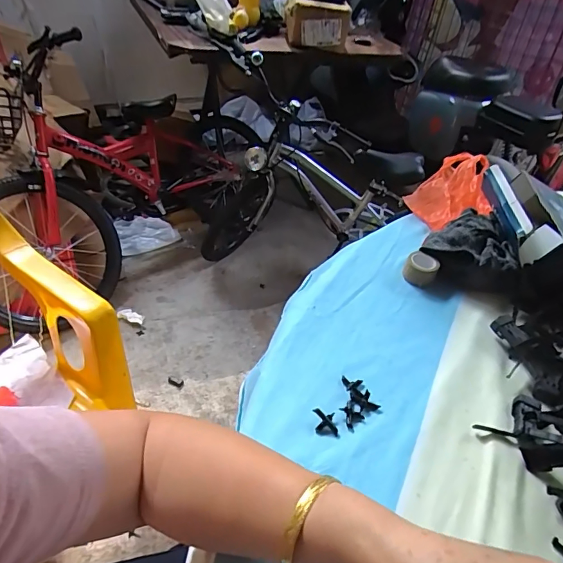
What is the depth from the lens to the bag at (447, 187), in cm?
62.6
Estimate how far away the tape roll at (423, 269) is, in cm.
51.1
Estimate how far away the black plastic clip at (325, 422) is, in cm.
37.0
